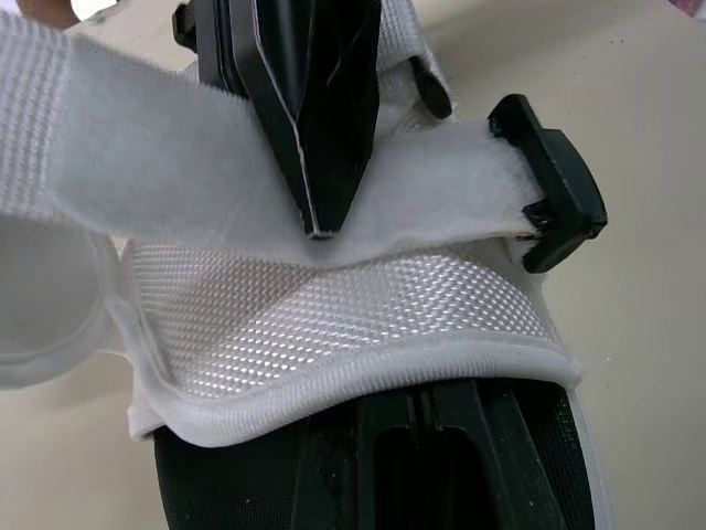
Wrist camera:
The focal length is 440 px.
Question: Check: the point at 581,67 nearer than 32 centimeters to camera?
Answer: Yes.

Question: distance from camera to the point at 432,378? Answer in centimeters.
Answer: Approximately 6.6 centimeters.

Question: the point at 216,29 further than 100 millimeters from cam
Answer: No.

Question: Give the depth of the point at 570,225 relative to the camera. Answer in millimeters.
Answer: Approximately 77 millimeters.

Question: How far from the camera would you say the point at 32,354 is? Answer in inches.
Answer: Approximately 3.9 inches.

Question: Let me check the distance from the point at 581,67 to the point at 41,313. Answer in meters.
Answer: Approximately 0.195 meters.

